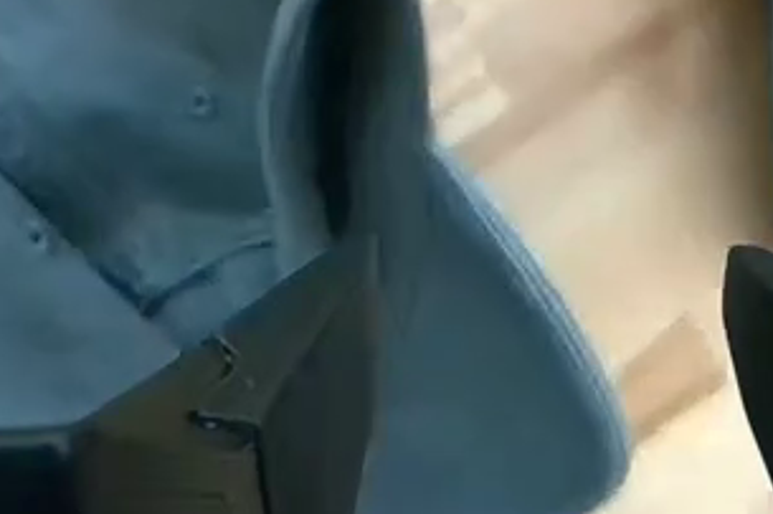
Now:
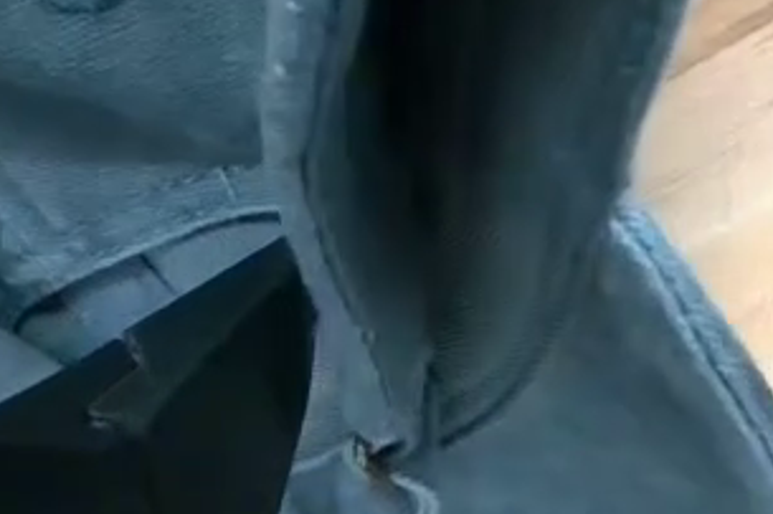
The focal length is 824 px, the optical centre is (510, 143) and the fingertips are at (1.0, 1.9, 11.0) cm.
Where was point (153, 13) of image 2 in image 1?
[227, 125]
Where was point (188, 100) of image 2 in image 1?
[238, 172]
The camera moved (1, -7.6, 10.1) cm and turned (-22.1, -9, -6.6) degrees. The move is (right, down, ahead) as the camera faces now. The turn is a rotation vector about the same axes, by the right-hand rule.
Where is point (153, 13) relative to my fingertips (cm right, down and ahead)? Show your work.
Match in image 1: (227, 125)
Lens distortion: small
With the camera's turn undone = (227, 125) rotated by (22.1, 9, 6.6) degrees = (370, -233)
Shift in y = -233 - 13 = -246 px
Pixels from centre = -233 - 143 = -376 px
Depth = (focal length * move down - pixels from centre * move ahead) / shift = (824 * (-7.6) - (-376) * 10.1) / (-246) = (-6262.4 - (-3797.6)) / (-246) = -2464.8 / (-246) = 10.0 cm
Right of the camera = (x - centre x) * depth / focal length = (153 - 510) * 10.0 / 824 = -4.3 cm
Down from the camera = (y - centre y) * depth / focal length = (13 - 143) * 10.0 / 824 = -1.6 cm
From the fingertips = (right, down, depth) - fingertips = (-4.3, -1.6, 10.0) - (1.0, 1.9, 11.0) = (-5.3, -3.5, -1.0) cm
Between the fingers? no
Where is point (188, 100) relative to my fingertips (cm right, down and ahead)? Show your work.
Match in image 1: (238, 172)
Lens distortion: small
With the camera's turn undone = (238, 172) rotated by (22.1, 9, 6.6) degrees = (380, -179)
Shift in y = -179 - 100 = -279 px
Pixels from centre = -179 - 143 = -322 px
Depth = (focal length * move down - pixels from centre * move ahead) / shift = (824 * (-7.6) - (-322) * 10.1) / (-279) = (-6262.4 - (-3252.2)) / (-279) = -3010.2 / (-279) = 10.8 cm
Right of the camera = (x - centre x) * depth / focal length = (188 - 510) * 10.8 / 824 = -4.2 cm
Down from the camera = (y - centre y) * depth / focal length = (100 - 143) * 10.8 / 824 = -0.6 cm
From the fingertips = (right, down, depth) - fingertips = (-4.2, -0.6, 10.8) - (1.0, 1.9, 11.0) = (-5.2, -2.5, -0.2) cm
Between the fingers? no
